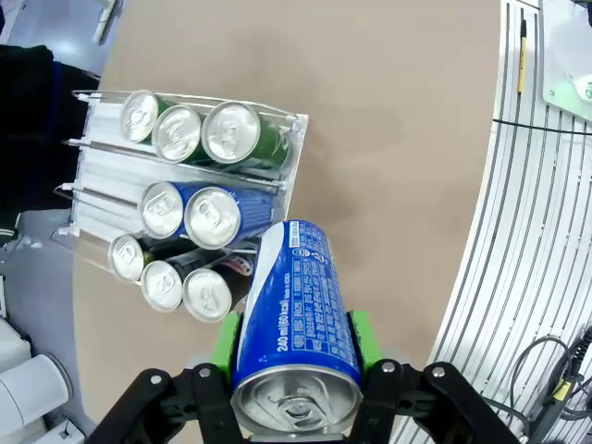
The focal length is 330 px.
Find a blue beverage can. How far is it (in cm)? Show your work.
Position in the image: (163, 201)
Edge pixels: (172, 182), (172, 236)
Apparent size = 236 - 182 = 54 px
True size ≈ 4.8 cm
Distance from the camera = focal length × true size / apparent size = 330 × 4.8 / 54 = 29.3 cm
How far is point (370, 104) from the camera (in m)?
0.370
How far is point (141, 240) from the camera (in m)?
0.322
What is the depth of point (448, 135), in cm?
35.3
